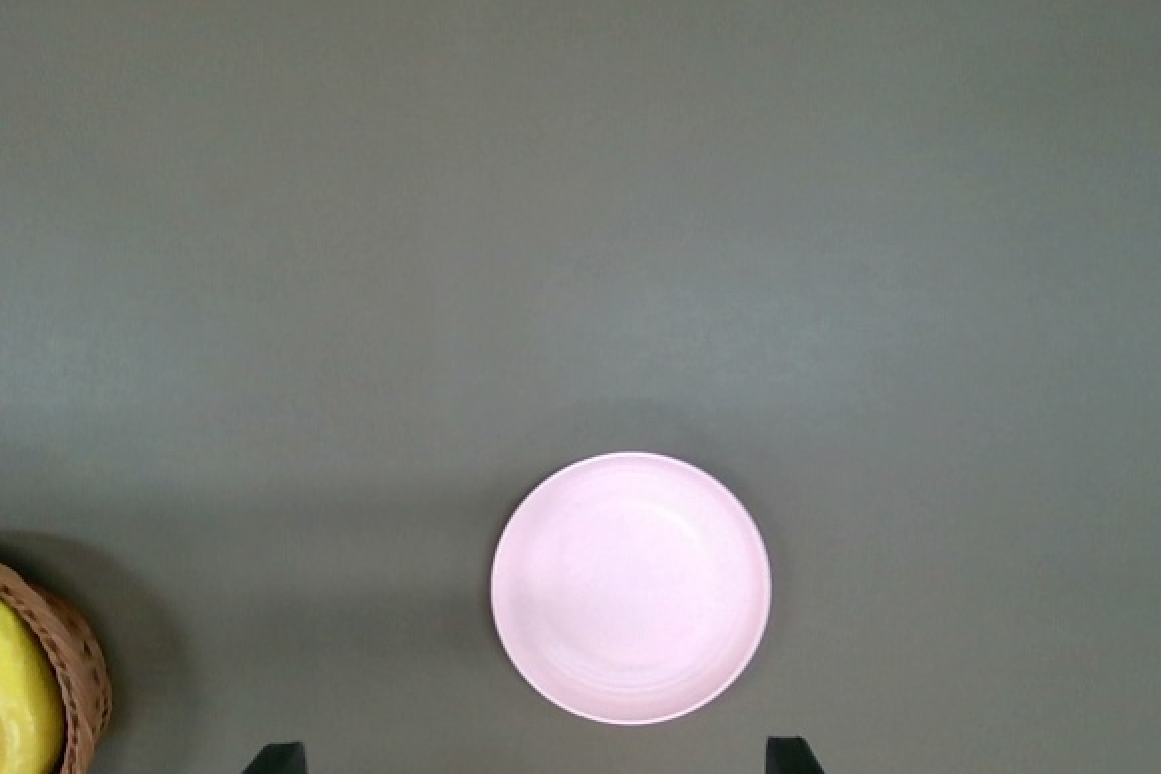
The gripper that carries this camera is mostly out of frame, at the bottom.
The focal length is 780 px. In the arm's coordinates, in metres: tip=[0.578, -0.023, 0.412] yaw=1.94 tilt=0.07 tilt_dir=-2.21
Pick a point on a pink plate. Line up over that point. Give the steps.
Pink plate: pixel (630, 586)
Spot straight below the gripper: (588, 519)
Error right in the image ≈ 0.031 m
Error up in the image ≈ -0.050 m
Image right, in the arm's axes = (cos(yaw), sin(yaw)) = (cos(1.94), sin(1.94)) = (-0.361, 0.933)
Image up, in the arm's axes = (-sin(yaw), cos(yaw)) = (-0.933, -0.361)
Move = error right × image right + error up × image up = 0.031 × (-0.361, 0.933) + (-0.050) × (-0.933, -0.361) = (0.035, 0.047) m
New position = tip + move = (0.578, -0.023) + (0.035, 0.047) = (0.613, 0.024) m
Distance to move = √(0.035² + 0.047²) = 0.059 m
Lined up before the move (within 0.02 m)? 0.059 ≥ 0.02, so no
